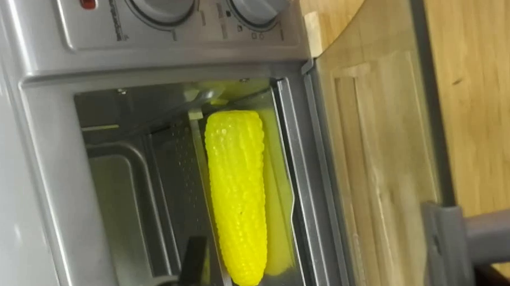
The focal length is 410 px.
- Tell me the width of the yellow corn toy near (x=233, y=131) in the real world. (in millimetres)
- The yellow corn toy near (x=233, y=131) is approximately 46 millimetres in width.
